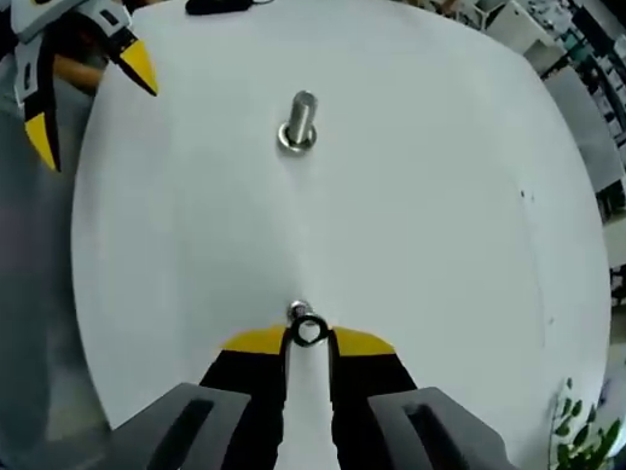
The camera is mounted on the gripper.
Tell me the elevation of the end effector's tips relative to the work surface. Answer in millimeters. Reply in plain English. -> The tips are 75 mm up.
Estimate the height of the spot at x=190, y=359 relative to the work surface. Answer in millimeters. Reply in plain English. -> It's 0 mm up.
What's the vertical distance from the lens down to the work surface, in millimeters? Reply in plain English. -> The camera is at 210 mm.
